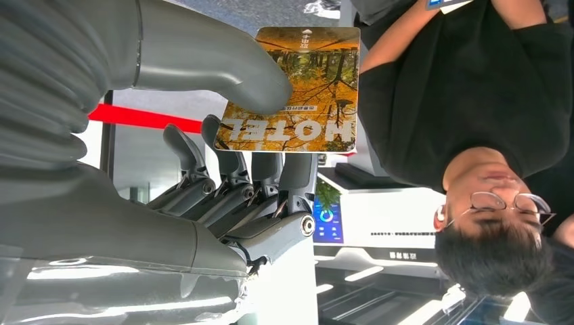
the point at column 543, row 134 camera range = 624 mm.
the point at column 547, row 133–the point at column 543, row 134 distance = 9 mm.
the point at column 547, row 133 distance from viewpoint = 622 mm.
